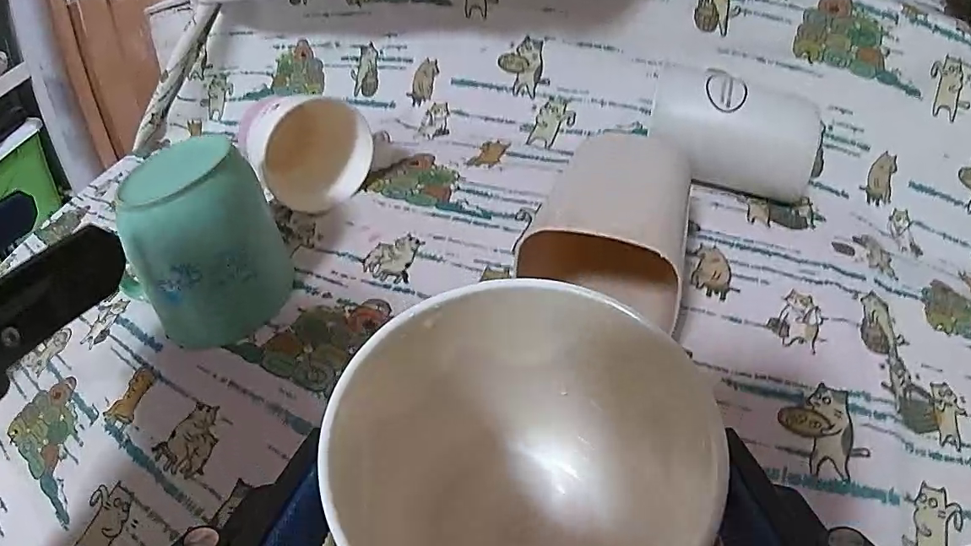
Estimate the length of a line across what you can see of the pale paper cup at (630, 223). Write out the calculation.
True span: about 6.0 cm
Edges: (550, 193), (684, 244)
Span in pixels = sqrt((684 - 550)^2 + (244 - 193)^2) = 143 px
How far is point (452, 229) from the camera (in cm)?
31.3
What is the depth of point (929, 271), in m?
0.289
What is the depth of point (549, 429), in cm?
12.8
